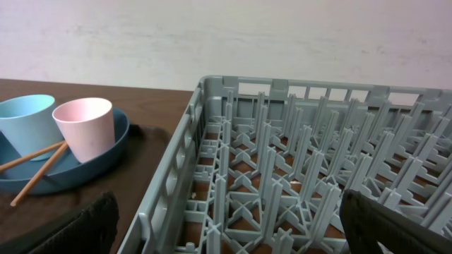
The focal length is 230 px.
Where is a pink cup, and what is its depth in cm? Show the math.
Position in the image: (85, 130)
Edges: (64, 138), (112, 114)
Size in pixels = sqrt((112 - 64)^2 + (138 - 114)^2) = 54 px
True size ≈ 6.9 cm
Depth = focal length * true size / size in pixels = 230 * 6.9 / 54 = 29.4 cm
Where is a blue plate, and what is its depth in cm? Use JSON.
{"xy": [69, 173], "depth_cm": 27.8}
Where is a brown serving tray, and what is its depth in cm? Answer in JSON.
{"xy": [126, 180], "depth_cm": 32.7}
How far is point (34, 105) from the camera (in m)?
0.348
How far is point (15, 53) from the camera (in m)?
0.603
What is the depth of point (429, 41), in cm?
49.1
